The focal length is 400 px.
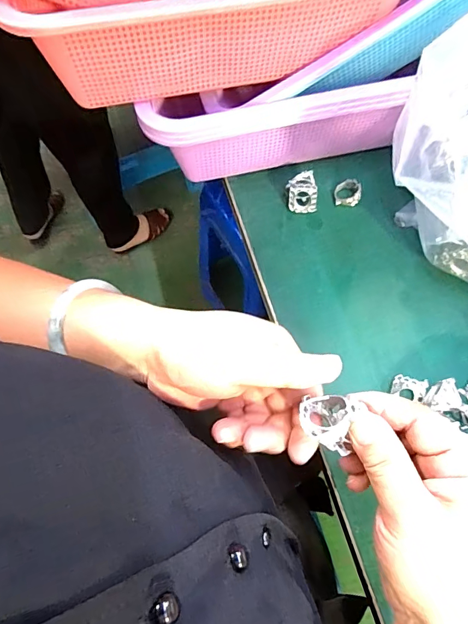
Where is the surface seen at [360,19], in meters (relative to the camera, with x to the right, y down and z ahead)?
(0.094, -0.210, 0.331)

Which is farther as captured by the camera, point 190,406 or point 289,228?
point 289,228

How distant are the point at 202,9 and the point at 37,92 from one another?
2.237ft

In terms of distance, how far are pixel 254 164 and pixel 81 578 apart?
38.4 centimetres

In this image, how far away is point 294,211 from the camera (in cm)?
41.0

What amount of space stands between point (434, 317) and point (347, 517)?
0.187 meters

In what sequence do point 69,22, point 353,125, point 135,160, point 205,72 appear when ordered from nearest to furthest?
point 69,22, point 205,72, point 353,125, point 135,160

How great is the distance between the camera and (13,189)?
1059 mm

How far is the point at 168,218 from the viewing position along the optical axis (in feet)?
4.301

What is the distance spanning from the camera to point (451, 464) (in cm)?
18.0

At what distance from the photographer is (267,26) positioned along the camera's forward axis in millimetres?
315

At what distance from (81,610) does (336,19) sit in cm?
38.8

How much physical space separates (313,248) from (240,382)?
8.86 inches

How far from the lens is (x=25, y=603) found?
0.106 meters

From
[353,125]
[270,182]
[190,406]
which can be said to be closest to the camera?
[190,406]

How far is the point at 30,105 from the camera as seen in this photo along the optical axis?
85.9 cm

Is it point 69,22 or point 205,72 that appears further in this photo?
point 205,72

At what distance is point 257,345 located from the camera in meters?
0.210

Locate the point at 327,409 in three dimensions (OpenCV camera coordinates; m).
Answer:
(0.052, 0.055, 0.217)

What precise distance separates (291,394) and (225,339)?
52mm

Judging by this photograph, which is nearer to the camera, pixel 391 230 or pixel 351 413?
pixel 351 413

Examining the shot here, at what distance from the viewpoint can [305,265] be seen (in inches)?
15.03

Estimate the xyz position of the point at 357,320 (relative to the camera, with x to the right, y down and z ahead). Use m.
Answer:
(0.108, 0.010, 0.353)
